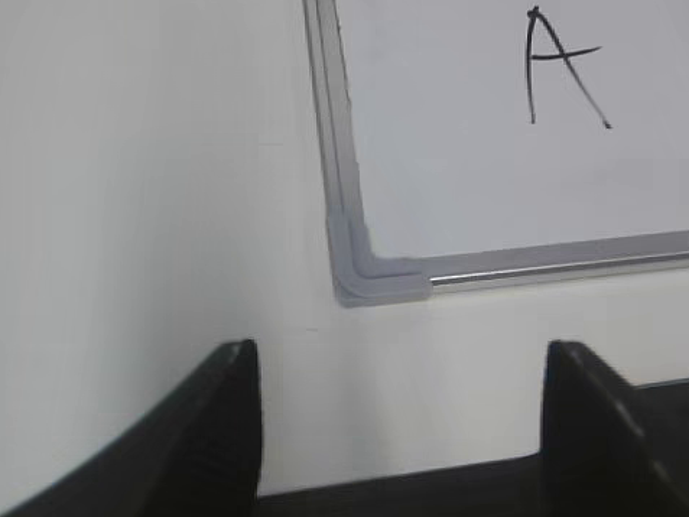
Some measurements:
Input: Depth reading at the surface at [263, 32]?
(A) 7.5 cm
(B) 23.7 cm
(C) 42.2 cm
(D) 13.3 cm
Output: C
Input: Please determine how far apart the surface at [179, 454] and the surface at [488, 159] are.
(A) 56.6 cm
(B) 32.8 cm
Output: B
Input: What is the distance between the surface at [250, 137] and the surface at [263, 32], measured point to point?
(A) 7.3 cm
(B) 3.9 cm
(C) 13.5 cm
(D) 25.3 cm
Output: A
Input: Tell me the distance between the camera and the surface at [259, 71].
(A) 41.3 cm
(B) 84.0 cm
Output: A
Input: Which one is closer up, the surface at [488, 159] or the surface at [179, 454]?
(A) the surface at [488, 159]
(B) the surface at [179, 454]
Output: B
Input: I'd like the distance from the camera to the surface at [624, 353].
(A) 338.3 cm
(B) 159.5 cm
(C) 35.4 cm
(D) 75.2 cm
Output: C
